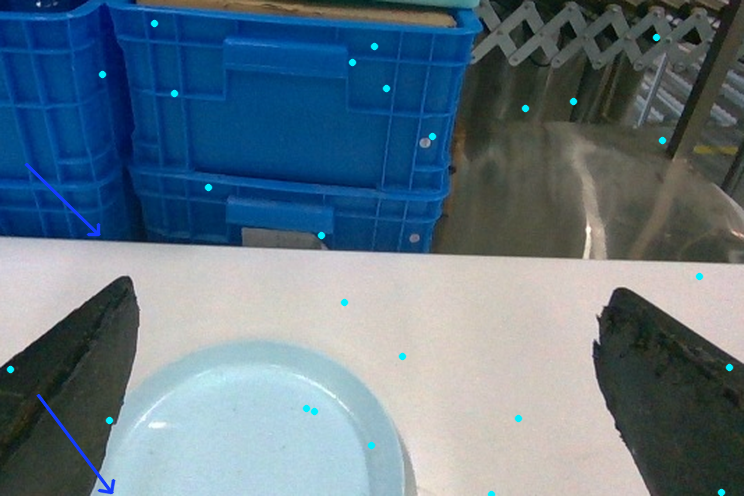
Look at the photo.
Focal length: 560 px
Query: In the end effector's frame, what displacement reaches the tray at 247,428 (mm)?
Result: left by 56 / down by 252 / forward by 151
